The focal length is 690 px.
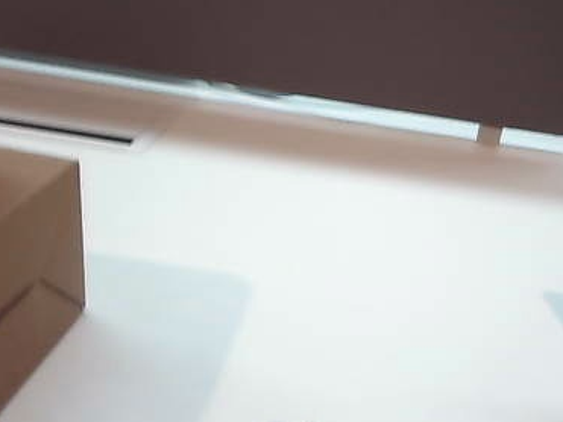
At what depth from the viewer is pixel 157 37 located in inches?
26.90

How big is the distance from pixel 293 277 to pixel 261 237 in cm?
5.2

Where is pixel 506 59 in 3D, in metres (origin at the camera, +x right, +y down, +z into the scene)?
(0.212, -0.143, 0.630)

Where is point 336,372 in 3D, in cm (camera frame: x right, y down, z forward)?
(2.9, 8.6, 37.0)

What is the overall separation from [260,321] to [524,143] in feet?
1.395

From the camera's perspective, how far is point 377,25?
636mm

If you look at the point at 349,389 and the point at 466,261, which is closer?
the point at 349,389

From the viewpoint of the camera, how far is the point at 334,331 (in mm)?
400

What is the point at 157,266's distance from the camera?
1.470ft

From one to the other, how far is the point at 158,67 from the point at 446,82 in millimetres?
285

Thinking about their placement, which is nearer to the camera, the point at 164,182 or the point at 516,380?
the point at 516,380

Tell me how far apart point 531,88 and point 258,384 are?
1.405 ft

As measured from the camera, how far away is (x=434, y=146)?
672 millimetres

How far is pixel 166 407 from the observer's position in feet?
1.124

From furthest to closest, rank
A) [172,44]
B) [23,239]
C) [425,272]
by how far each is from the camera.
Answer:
[172,44]
[425,272]
[23,239]

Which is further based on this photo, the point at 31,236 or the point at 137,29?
the point at 137,29

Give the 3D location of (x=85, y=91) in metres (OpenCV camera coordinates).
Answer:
(-0.192, -0.118, 0.707)

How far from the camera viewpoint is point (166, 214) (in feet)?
1.660

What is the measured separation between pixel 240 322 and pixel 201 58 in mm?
358

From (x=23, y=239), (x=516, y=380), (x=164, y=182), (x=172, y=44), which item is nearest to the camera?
(x=23, y=239)

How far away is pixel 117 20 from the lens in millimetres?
683

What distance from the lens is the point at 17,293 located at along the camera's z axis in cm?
32.8

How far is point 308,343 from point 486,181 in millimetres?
294
